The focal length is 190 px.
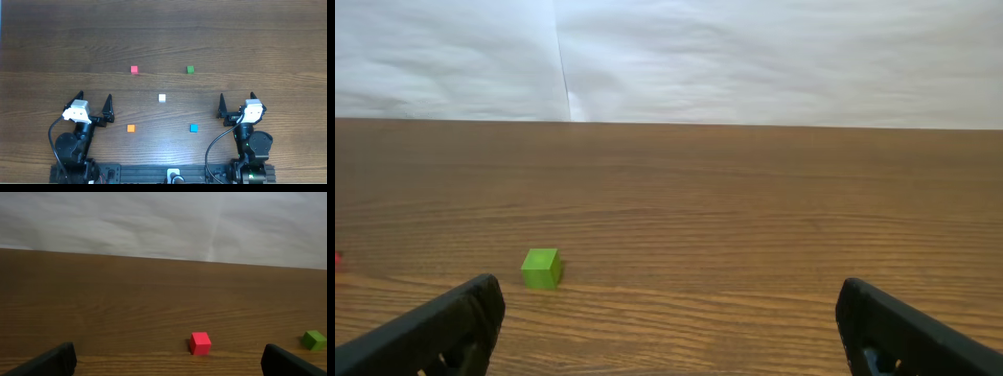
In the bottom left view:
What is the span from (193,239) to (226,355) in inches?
16.01

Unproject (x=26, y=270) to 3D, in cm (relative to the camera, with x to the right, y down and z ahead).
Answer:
(-34.4, -3.4, 48.7)

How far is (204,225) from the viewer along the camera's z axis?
61.2 cm

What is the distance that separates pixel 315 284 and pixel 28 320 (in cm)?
79.9

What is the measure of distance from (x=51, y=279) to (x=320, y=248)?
898 mm

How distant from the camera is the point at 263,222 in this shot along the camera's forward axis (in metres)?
0.63

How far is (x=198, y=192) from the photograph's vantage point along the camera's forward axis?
1.829 ft

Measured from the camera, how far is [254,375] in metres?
0.30

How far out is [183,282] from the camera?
0.53 metres

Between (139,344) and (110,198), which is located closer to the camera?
(139,344)

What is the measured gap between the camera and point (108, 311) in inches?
15.38

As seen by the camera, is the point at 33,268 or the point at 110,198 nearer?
the point at 33,268

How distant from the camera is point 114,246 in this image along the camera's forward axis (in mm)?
616

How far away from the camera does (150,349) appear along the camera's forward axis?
31.9 centimetres

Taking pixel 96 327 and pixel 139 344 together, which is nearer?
pixel 139 344

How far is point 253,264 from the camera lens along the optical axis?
71.1 cm

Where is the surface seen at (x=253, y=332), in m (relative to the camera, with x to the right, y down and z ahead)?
(0.182, 0.097, 0.387)

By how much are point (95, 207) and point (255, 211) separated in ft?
1.60

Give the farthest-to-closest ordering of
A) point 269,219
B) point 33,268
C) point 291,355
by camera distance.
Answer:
1. point 269,219
2. point 33,268
3. point 291,355

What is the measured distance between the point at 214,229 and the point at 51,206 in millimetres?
484

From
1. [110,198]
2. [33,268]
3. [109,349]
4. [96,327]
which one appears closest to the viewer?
[109,349]

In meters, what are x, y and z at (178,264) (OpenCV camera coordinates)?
(0.049, -0.061, 0.624)

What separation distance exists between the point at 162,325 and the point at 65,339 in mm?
168
